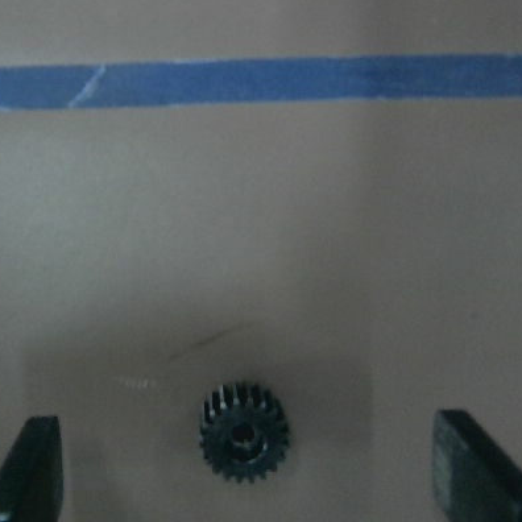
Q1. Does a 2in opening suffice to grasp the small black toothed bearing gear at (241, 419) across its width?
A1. Yep

